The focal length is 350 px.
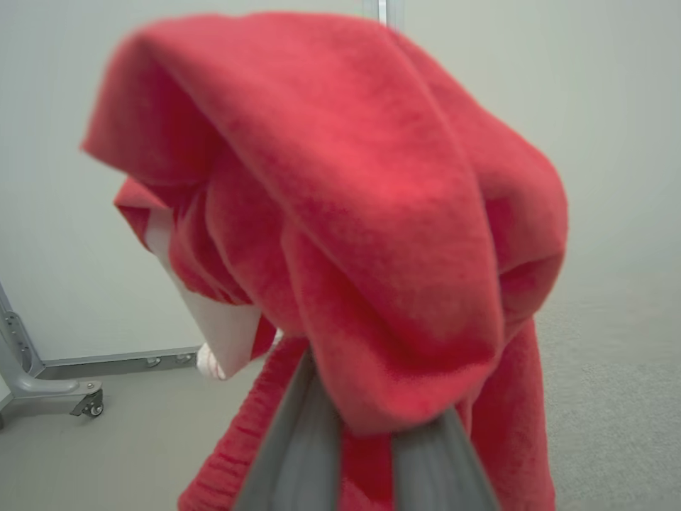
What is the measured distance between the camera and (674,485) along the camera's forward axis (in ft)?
0.732

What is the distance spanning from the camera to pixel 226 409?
826 mm

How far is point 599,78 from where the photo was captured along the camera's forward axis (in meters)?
0.742

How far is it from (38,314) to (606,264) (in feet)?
4.894

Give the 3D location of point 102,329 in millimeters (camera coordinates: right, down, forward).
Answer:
(-624, 195, 921)

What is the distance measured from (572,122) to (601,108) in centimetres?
7.3

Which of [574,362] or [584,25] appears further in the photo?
[584,25]

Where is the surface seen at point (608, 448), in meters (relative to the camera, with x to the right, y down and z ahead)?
(0.211, 0.153, 0.260)

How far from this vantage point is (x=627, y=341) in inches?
14.28

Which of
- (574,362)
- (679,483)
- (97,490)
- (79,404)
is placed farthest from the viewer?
(79,404)

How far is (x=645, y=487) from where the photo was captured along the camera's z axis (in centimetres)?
22.7

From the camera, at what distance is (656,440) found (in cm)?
25.6

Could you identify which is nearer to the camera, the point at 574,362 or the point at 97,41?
the point at 574,362

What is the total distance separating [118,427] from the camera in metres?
0.810

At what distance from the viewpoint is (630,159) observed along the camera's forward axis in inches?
31.45

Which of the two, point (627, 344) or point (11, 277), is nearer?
point (627, 344)

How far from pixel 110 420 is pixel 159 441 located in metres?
0.173

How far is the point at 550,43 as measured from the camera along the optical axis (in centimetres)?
72.2

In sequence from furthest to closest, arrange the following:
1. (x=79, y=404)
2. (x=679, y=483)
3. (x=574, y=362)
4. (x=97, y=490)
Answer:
(x=79, y=404) → (x=97, y=490) → (x=574, y=362) → (x=679, y=483)

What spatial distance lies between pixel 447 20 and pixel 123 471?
3.746 ft

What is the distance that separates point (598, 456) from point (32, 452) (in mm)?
1059

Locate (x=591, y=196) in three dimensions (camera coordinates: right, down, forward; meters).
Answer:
(0.623, -0.147, 0.831)

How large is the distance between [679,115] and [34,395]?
5.484ft
